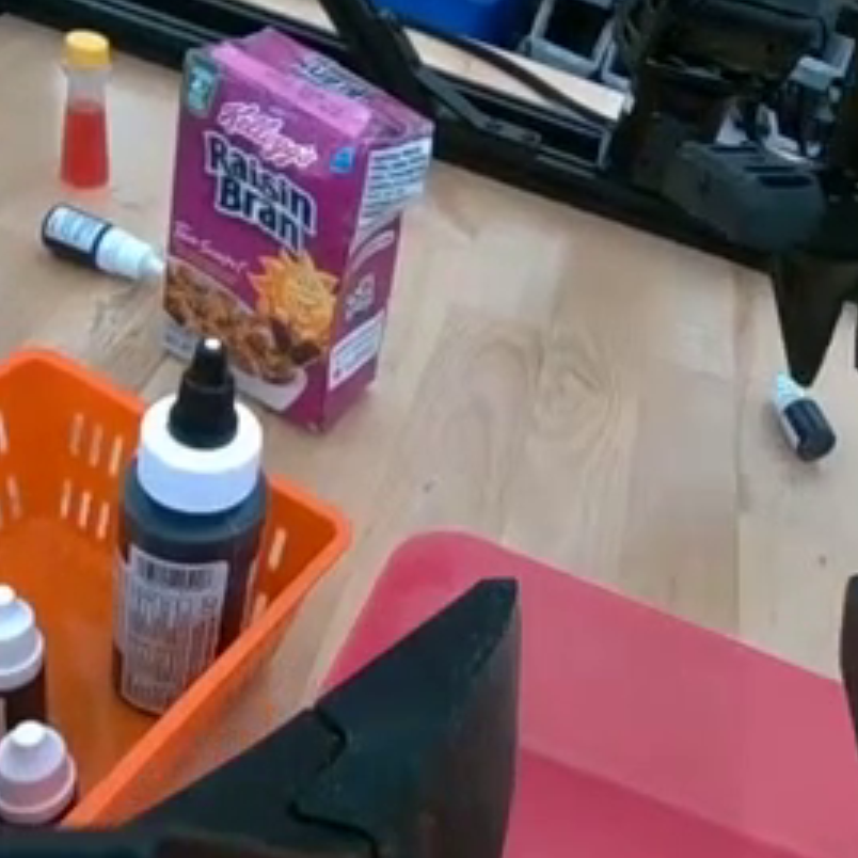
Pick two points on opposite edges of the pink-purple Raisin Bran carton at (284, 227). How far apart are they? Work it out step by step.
Real size ≈ 7.8 cm
Endpoints: (173, 198), (396, 257)
Apparent size = √((396 − 173)² + (257 − 198)²) = 231 px
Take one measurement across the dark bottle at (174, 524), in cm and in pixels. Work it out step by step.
Real size ≈ 3.1 cm
Endpoints: (123, 518), (260, 535)
Apparent size = √((260 − 123)² + (535 − 518)²) = 138 px
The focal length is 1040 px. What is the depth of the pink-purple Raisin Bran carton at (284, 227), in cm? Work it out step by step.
Distance = focal length × real size / apparent size = 1040 × 7.8 / 231 = 35.1 cm
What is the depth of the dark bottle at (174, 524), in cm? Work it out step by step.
Distance = focal length × real size / apparent size = 1040 × 3.1 / 138 = 23.4 cm
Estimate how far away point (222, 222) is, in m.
0.35
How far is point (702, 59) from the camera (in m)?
0.52
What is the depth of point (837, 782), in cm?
30.2
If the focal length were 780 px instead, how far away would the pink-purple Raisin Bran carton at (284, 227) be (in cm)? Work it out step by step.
Distance = focal length × real size / apparent size = 780 × 7.8 / 231 = 26.3 cm
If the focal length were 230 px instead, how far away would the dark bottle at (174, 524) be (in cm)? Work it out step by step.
Distance = focal length × real size / apparent size = 230 × 3.1 / 138 = 5.2 cm
